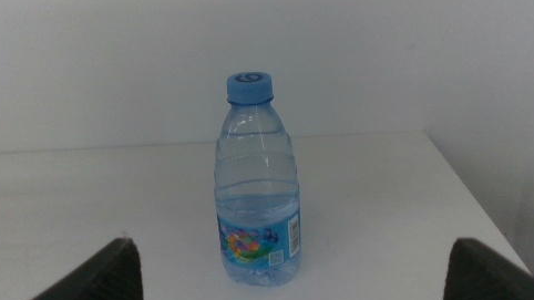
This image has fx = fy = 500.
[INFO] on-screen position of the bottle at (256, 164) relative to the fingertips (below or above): Above
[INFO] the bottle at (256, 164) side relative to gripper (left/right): Left
